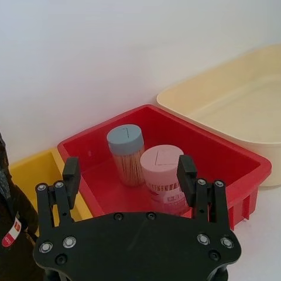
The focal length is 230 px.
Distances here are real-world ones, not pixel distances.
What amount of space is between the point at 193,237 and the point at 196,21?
18.45 inches

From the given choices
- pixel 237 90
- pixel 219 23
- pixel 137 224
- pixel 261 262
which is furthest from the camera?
pixel 237 90

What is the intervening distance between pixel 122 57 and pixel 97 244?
0.366 meters

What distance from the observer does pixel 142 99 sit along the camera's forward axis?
46.6 centimetres

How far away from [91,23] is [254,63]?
426mm

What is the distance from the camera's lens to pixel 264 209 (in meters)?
0.310

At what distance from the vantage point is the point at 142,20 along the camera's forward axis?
40.6 cm

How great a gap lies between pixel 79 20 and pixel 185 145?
25.6 cm

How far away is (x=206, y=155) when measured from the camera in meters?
0.342

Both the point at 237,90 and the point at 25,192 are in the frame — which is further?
the point at 237,90

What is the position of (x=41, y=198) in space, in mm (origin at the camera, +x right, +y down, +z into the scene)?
(-61, 36, 138)

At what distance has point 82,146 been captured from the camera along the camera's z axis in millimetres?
401

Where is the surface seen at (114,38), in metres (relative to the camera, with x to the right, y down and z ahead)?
(-0.046, -0.174, 0.389)

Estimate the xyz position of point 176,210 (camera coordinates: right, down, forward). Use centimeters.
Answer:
(4.4, 8.6, 28.6)

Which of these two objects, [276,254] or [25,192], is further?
[25,192]

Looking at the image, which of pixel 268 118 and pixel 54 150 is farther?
pixel 268 118

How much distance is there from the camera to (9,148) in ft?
1.149

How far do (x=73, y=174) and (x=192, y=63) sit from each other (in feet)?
1.392

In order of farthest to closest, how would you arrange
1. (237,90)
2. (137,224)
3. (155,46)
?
(237,90), (155,46), (137,224)

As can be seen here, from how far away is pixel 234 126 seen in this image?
19.06 inches

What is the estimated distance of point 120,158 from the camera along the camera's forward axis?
0.343m

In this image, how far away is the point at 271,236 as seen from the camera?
278 millimetres

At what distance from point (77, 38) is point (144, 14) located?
133 millimetres
